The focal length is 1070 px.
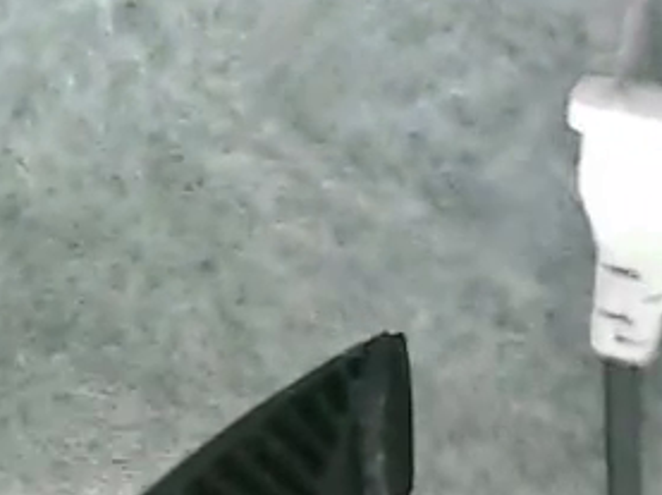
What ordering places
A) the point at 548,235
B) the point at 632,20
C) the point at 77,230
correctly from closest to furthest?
the point at 632,20 < the point at 548,235 < the point at 77,230

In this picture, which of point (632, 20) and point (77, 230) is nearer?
point (632, 20)

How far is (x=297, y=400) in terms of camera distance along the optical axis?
0.113 metres

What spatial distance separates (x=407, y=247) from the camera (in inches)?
6.45

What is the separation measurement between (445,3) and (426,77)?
0.037 ft

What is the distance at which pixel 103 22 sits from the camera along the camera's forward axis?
16.0 cm

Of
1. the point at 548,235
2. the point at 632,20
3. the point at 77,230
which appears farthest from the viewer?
the point at 77,230

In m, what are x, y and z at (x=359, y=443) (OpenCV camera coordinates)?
(0.003, 0.020, 0.114)

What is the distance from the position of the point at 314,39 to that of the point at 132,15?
26 millimetres

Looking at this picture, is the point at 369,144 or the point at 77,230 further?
the point at 77,230

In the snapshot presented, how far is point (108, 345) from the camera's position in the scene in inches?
7.53

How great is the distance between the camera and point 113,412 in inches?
7.85

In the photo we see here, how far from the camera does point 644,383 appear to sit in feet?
0.536

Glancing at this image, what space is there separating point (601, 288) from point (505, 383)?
0.031 meters

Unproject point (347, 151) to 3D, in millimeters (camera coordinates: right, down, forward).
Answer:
(2, -14, 158)

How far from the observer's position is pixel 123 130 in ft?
0.551

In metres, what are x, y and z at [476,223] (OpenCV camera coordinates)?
(0.021, -0.003, 0.158)

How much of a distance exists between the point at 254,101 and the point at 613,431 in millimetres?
75

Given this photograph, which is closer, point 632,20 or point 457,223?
point 632,20

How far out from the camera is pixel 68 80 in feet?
0.546

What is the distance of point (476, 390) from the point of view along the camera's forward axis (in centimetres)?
17.4

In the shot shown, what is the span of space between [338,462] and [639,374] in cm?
7.0

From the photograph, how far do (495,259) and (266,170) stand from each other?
0.121ft
